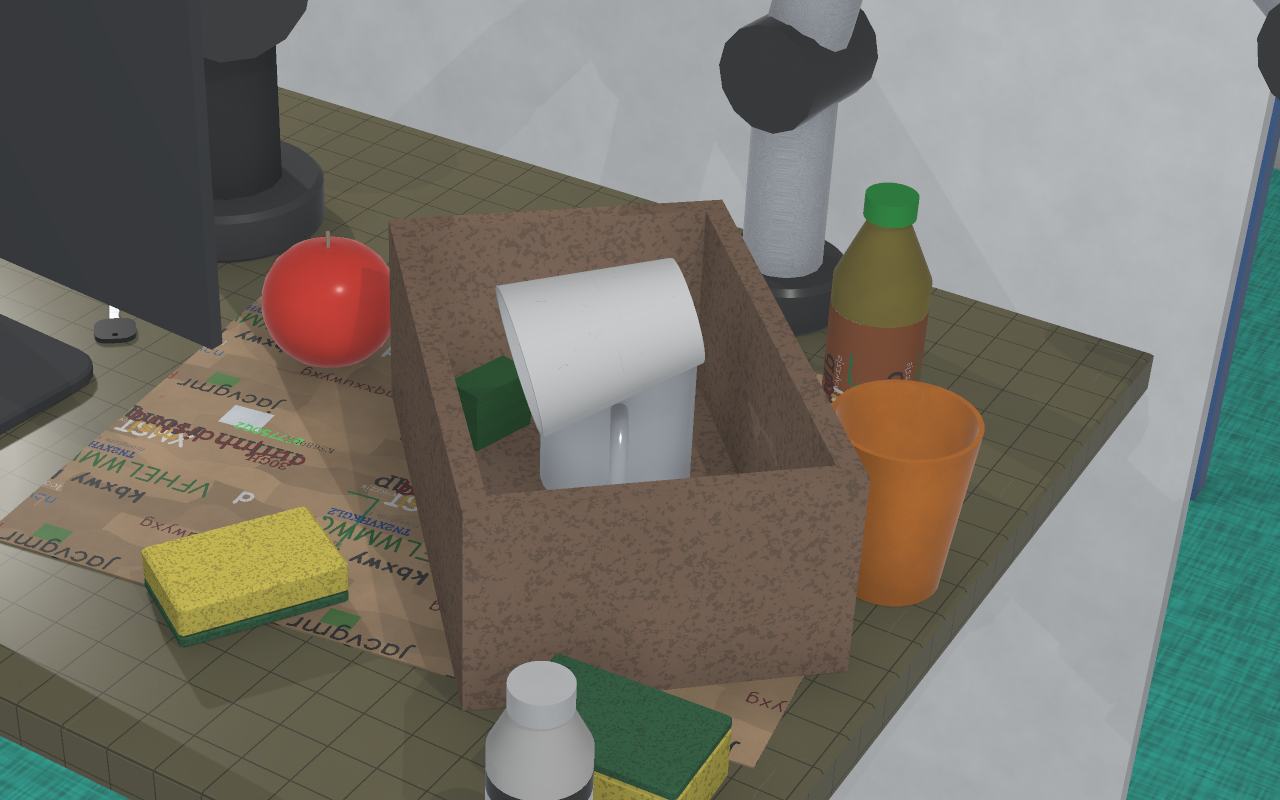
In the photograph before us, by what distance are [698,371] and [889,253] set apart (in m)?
0.182

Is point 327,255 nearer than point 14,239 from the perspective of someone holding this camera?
No

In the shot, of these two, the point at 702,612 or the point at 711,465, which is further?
the point at 711,465

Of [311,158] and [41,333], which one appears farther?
[311,158]

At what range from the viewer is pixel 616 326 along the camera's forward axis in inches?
44.69

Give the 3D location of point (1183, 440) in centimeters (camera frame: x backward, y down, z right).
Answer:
(-159.7, 2.9, 39.3)

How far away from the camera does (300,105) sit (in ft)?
5.561

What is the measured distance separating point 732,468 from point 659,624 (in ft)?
0.688

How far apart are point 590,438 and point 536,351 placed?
10.7 cm

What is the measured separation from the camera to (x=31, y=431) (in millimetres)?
1297

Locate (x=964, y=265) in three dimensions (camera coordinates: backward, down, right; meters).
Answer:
(-1.627, -0.099, 0.239)

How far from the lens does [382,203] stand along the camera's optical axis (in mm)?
1563

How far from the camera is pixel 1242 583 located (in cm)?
248.5

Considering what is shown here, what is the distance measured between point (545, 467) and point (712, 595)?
0.195m

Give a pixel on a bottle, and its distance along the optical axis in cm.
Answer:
(540, 739), 94.1 cm

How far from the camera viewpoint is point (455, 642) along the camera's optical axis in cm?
110.6

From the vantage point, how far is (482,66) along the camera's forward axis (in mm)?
1777

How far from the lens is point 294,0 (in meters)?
1.410
